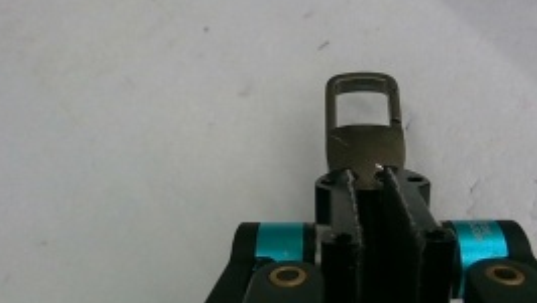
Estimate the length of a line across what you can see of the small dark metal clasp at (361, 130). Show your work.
Physical size ≈ 1.8 cm
Edges: (328, 133), (400, 128)
Apparent size = sqrt((400 - 328)^2 + (133 - 128)^2) = 72 px
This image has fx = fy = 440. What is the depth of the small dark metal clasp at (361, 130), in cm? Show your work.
Depth = focal length * physical size / apparent size = 440 * 1.8 / 72 = 11.0 cm
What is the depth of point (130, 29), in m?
0.163
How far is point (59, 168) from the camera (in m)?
0.145
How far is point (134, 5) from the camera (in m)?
0.166
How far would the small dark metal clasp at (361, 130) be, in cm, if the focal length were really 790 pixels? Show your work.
Depth = focal length * physical size / apparent size = 790 * 1.8 / 72 = 19.8 cm
